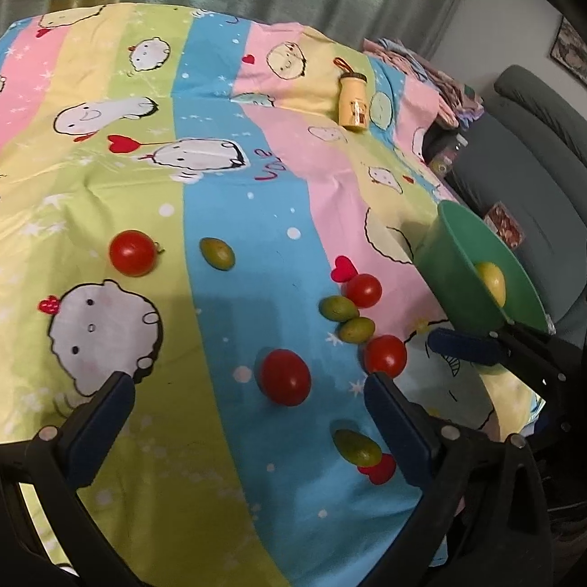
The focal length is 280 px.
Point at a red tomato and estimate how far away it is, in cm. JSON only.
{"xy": [285, 377], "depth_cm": 14.3}
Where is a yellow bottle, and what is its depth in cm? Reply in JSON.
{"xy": [353, 105], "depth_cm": 45.9}
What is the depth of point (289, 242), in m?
0.235
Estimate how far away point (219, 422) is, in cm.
14.1
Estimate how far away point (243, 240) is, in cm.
22.0
